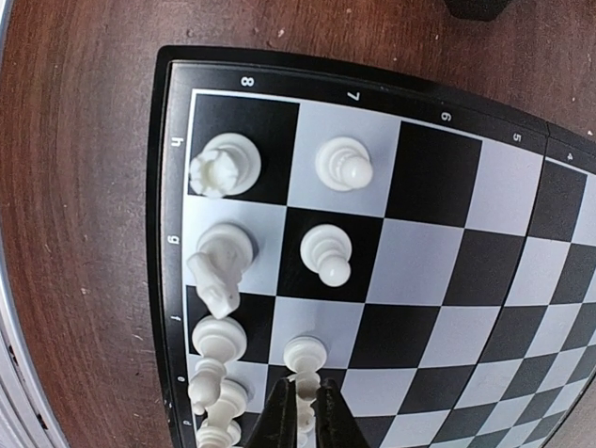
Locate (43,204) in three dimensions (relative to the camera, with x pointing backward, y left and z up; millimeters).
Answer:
(-110, 112, 8)

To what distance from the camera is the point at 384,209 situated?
0.099 m

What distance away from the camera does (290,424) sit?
0.067 m

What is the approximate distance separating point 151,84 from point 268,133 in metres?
0.050

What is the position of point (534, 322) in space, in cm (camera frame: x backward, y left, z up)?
(-11.8, -11.2, -4.7)

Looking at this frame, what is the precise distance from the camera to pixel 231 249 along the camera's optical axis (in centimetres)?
9.0

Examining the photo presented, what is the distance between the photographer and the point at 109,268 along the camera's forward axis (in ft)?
0.392

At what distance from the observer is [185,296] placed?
4.15 inches

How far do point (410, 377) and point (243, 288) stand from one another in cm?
8.2

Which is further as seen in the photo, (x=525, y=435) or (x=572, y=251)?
(x=525, y=435)

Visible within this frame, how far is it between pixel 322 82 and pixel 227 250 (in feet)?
0.183

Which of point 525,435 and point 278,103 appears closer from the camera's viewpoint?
point 278,103

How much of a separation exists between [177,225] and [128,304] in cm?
5.7

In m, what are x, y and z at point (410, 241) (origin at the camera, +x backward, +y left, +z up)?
(-0.103, -0.038, -0.006)

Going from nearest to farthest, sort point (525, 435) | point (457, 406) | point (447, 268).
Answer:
point (447, 268) → point (457, 406) → point (525, 435)

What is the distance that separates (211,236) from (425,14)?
110mm

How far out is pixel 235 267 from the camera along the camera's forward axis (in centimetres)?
8.9

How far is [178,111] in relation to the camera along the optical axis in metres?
0.087

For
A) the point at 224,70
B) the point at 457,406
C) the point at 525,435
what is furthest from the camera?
the point at 525,435

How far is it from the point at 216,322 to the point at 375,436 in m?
0.104

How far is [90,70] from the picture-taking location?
9.5 centimetres

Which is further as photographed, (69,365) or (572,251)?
(69,365)

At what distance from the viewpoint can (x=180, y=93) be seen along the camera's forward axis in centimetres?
8.6
